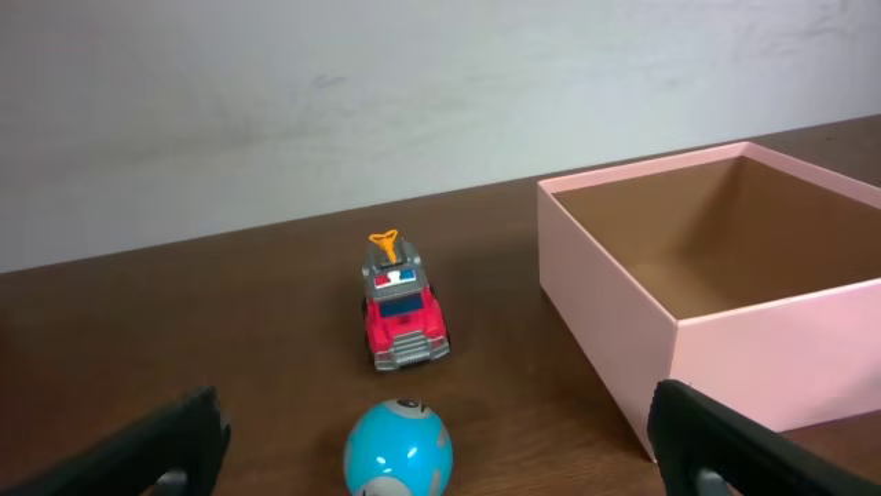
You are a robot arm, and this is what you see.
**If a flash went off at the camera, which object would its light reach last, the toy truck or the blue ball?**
the toy truck

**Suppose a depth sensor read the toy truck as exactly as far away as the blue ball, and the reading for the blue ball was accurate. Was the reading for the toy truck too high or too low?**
too low

